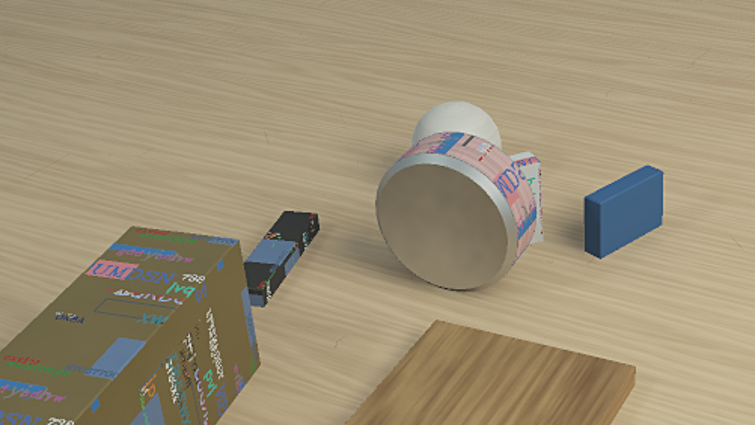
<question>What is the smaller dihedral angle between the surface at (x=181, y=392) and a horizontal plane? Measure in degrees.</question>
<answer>90 deg.</answer>
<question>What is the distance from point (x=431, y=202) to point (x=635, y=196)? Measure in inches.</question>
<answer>4.9 in.</answer>
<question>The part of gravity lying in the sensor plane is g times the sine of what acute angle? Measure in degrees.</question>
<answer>61 deg.</answer>
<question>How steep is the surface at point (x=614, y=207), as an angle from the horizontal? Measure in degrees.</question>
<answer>89 deg.</answer>
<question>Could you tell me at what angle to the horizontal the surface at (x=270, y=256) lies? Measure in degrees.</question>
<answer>0 deg.</answer>
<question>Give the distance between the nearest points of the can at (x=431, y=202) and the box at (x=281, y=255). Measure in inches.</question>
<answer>2.4 in.</answer>
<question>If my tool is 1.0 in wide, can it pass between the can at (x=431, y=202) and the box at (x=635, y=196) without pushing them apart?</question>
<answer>Yes.</answer>
